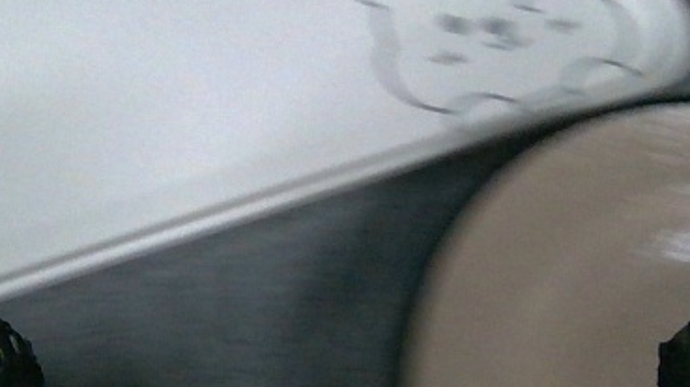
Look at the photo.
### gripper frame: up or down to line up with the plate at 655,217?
down

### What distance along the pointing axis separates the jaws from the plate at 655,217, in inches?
5.1

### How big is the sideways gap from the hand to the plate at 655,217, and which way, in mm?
right by 114

